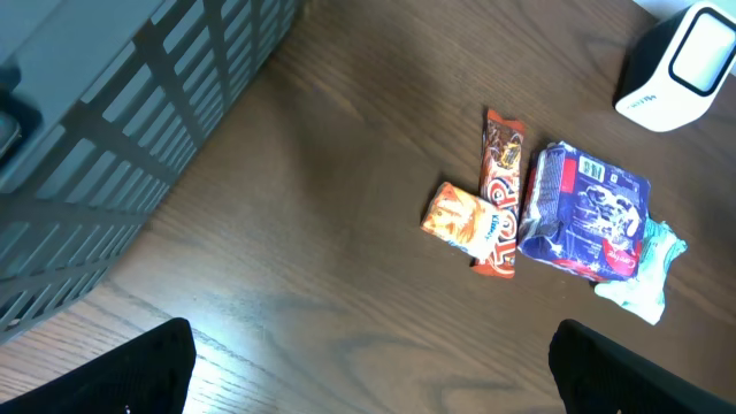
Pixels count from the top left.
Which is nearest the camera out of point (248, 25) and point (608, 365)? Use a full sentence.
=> Between point (248, 25) and point (608, 365), the one more in the foreground is point (608, 365).
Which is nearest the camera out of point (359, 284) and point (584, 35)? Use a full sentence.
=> Between point (359, 284) and point (584, 35), the one more in the foreground is point (359, 284).
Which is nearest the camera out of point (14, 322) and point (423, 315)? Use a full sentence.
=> Between point (14, 322) and point (423, 315), the one more in the foreground is point (14, 322).
